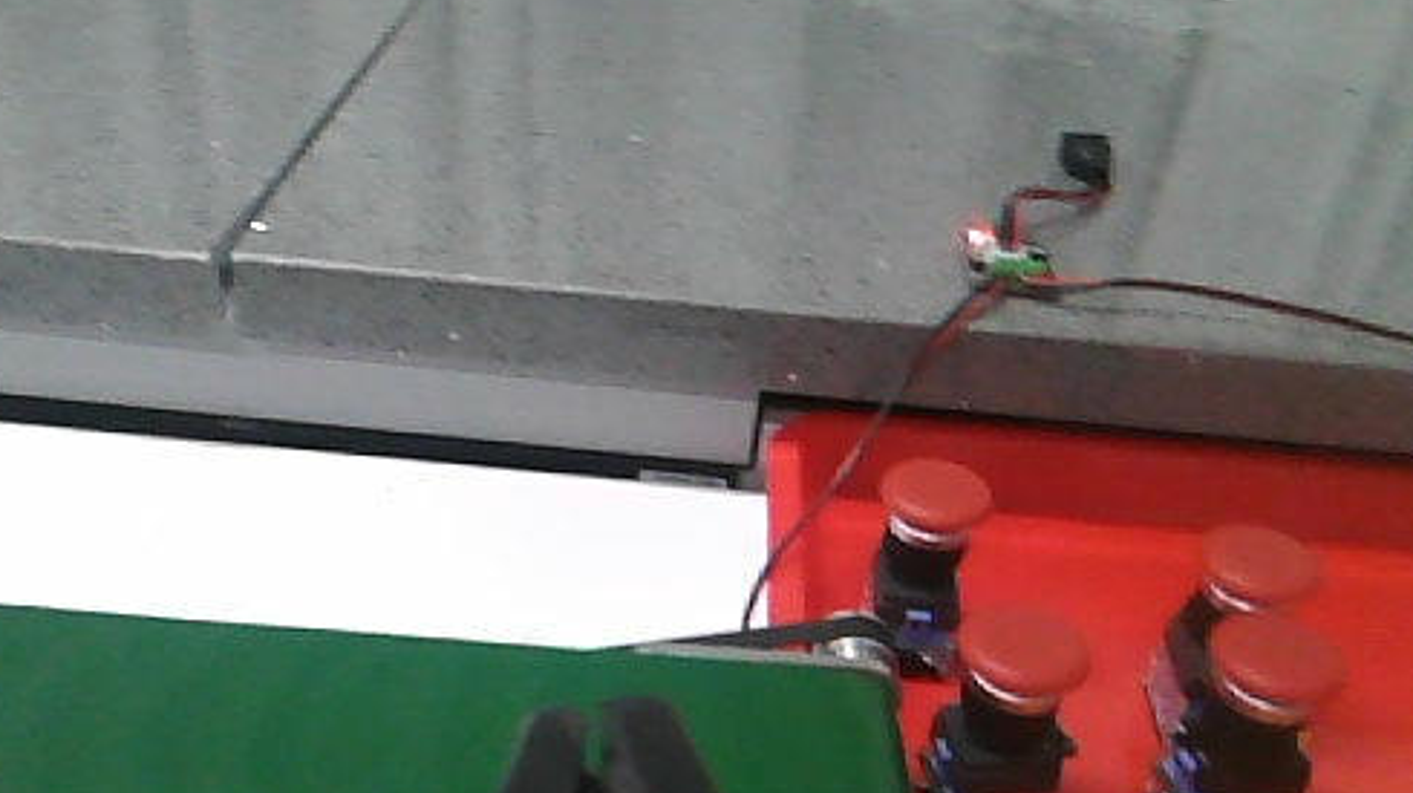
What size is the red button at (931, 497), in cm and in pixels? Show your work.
Physical span ≈ 3.6 cm
Edge pixels: (883, 497), (990, 497)
Apparent span = 990 − 883 = 107 px
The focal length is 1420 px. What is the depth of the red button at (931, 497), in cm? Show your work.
Depth = focal length × physical span / apparent span = 1420 × 3.6 / 107 = 47.8 cm
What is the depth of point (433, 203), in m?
0.61
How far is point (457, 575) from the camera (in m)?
0.56
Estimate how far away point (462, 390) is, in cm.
60.5
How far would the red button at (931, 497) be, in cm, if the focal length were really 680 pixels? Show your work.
Depth = focal length × physical span / apparent span = 680 × 3.6 / 107 = 22.9 cm
